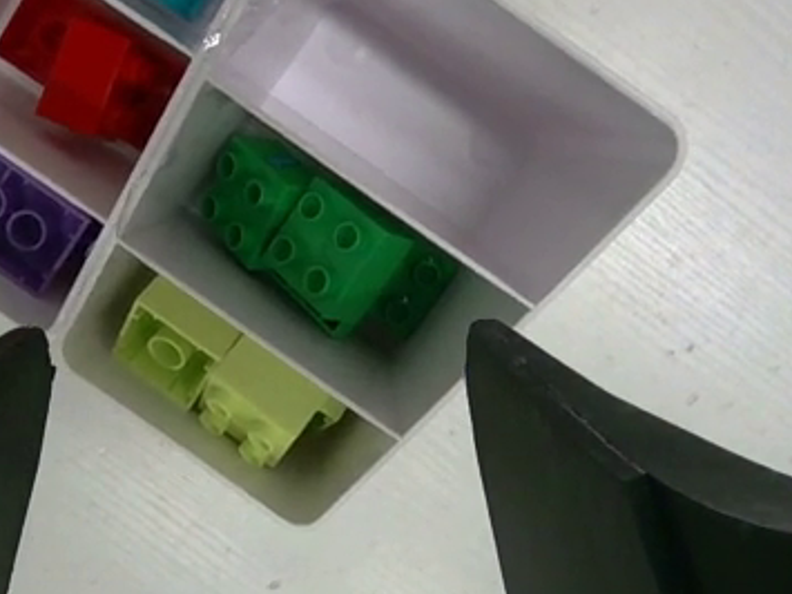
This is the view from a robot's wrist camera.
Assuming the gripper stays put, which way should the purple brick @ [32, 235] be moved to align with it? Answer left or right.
right

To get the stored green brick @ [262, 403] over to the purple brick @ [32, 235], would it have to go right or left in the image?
left

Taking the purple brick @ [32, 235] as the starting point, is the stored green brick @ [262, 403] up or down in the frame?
down

